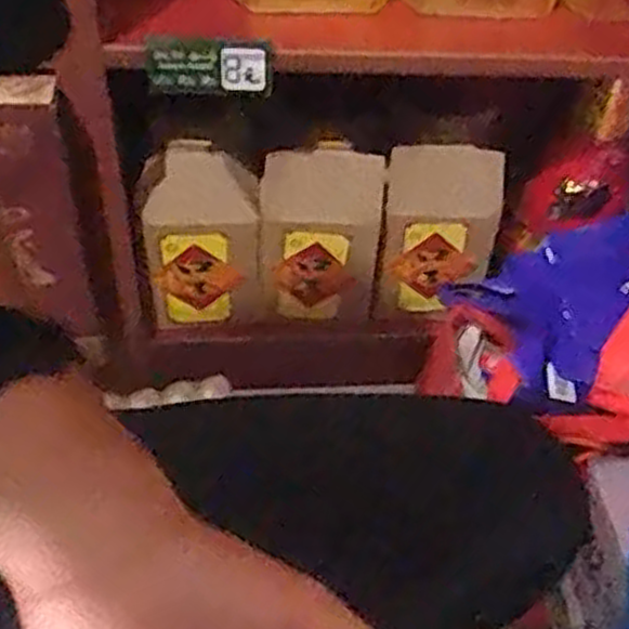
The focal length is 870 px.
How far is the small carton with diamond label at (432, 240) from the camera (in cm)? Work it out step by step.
Endpoints: (439, 145), (439, 311)
Real size ≈ 17.4 cm
Size in pixels = 311 - 145 = 166 px
Depth = focal length × real size / size in pixels = 870 × 17.4 / 166 = 91.2 cm
